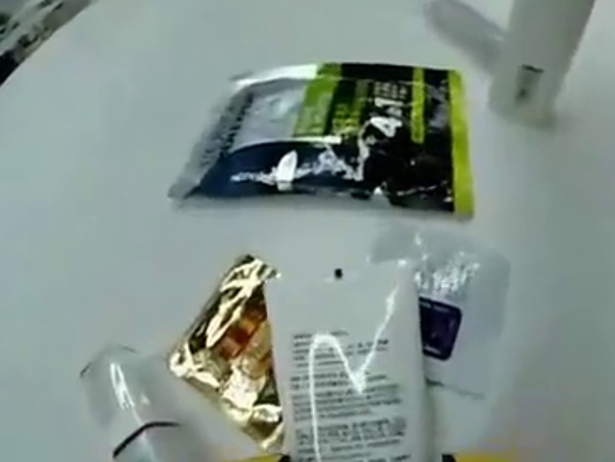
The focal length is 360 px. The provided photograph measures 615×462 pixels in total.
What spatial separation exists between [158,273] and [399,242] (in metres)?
0.119

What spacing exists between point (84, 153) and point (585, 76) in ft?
1.344

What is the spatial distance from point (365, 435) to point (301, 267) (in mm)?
79

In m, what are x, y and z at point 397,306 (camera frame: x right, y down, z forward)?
(0.032, 0.027, 0.123)

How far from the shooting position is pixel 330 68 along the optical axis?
0.230m

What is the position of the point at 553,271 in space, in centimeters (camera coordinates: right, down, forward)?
(11.3, 1.4, 13.6)

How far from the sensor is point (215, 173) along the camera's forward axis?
0.641 feet

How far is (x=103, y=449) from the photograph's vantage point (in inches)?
5.12

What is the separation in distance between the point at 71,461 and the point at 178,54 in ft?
1.075

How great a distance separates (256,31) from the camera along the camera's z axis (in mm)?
288

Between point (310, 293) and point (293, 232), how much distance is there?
4.2 cm

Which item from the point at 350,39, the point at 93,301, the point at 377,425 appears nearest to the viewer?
the point at 377,425

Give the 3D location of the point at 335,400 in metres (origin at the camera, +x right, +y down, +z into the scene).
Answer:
(0.008, 0.055, 0.107)

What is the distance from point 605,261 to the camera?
13.3 cm

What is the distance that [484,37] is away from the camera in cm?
22.0

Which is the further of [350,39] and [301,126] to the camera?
[350,39]

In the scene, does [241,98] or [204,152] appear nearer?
[204,152]

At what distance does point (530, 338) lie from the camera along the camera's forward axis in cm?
12.3

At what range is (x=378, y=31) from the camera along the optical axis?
258 millimetres

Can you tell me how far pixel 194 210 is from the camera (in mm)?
187

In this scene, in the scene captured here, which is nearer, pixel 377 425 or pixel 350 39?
pixel 377 425

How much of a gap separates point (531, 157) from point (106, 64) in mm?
429

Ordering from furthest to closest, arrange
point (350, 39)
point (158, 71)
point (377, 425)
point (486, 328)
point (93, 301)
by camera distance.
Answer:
point (158, 71), point (350, 39), point (93, 301), point (486, 328), point (377, 425)
